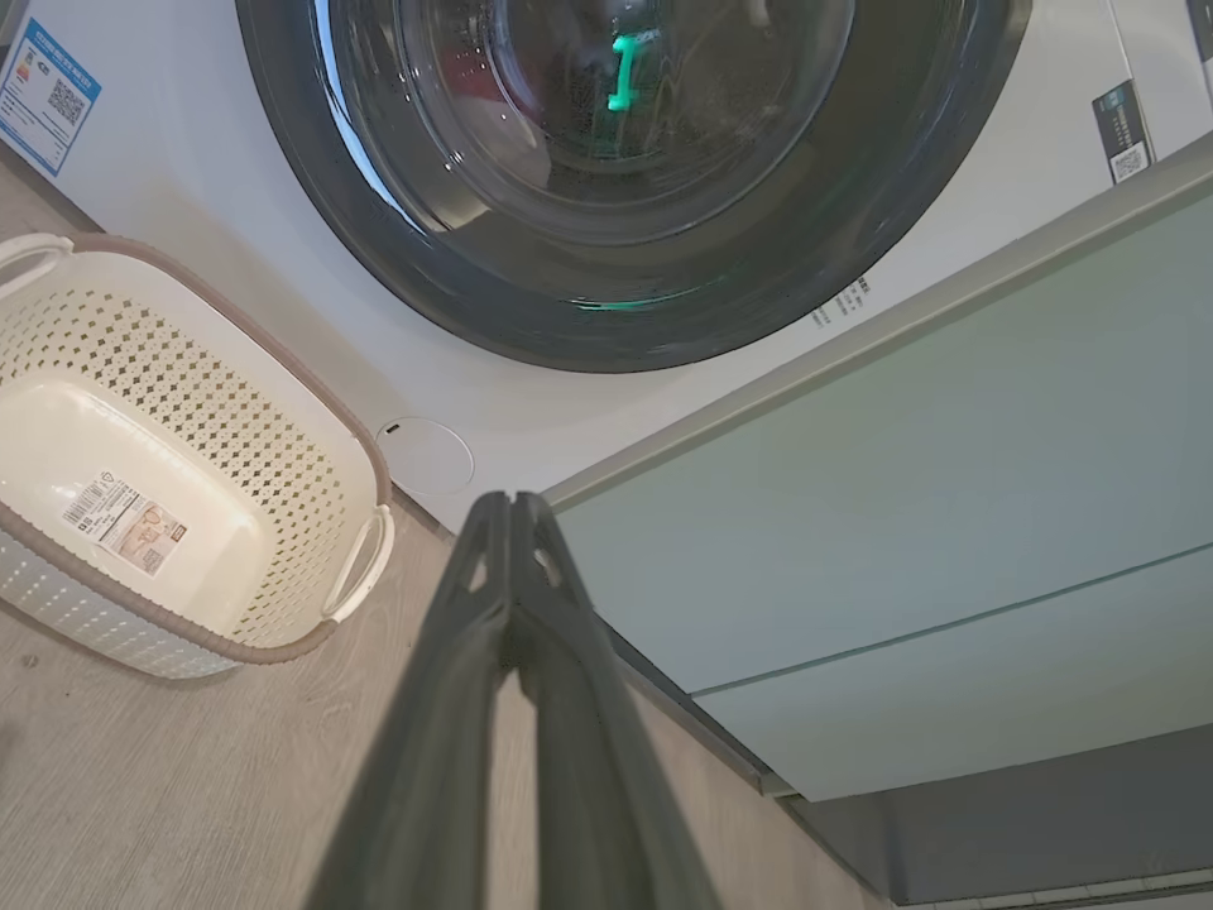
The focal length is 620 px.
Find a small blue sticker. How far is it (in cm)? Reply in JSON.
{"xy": [46, 96], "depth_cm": 48.8}
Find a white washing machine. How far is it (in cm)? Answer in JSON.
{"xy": [551, 206], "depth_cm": 47.4}
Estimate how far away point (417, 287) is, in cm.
49.3
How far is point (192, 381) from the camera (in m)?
0.51
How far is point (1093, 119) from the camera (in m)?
0.38
